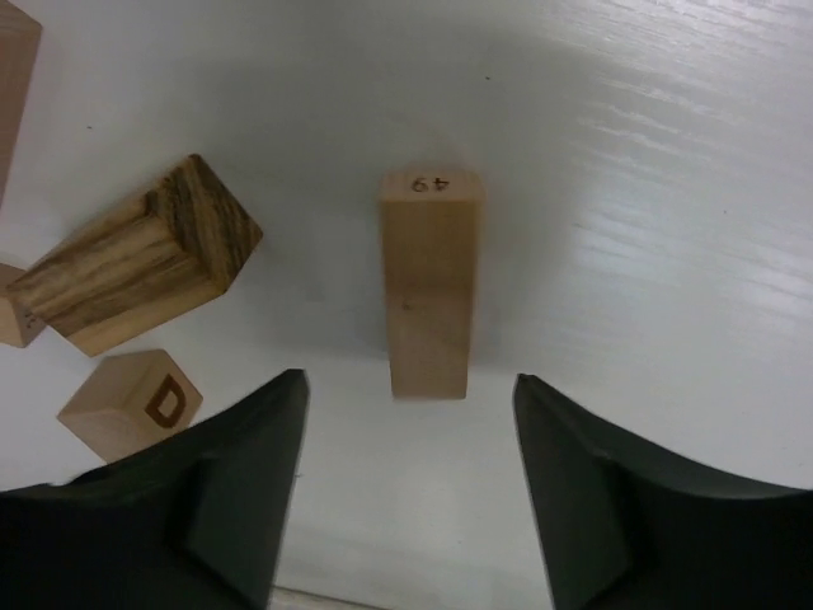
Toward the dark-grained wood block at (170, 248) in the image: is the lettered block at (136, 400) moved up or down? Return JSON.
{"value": "up"}

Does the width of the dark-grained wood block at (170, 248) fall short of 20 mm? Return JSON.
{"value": false}

